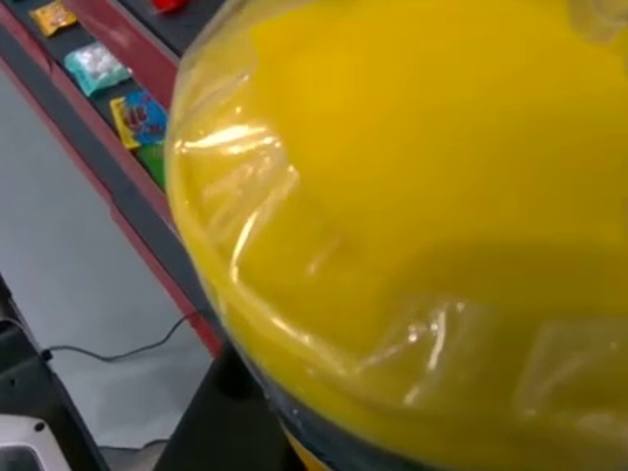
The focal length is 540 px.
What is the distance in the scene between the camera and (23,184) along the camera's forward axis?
1.62 metres

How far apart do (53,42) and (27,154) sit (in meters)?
0.62

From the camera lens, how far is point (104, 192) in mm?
1474

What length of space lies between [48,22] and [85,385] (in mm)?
784

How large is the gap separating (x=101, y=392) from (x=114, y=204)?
0.47 m

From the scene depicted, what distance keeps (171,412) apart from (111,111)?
2.105 feet

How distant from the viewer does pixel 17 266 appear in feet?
4.85

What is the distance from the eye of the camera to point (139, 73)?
46.3cm

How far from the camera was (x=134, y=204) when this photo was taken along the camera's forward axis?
140.5 centimetres

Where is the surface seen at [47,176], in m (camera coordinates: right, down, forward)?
(-0.749, -0.166, 1.619)

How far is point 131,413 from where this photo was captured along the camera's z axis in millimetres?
1220

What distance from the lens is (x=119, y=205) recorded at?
1411 mm

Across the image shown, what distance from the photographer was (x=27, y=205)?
5.178ft

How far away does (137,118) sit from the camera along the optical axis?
971 millimetres

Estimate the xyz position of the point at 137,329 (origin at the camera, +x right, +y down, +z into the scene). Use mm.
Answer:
(-413, 225, 1321)

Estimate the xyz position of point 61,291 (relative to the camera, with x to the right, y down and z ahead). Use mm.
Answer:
(-625, 143, 1416)
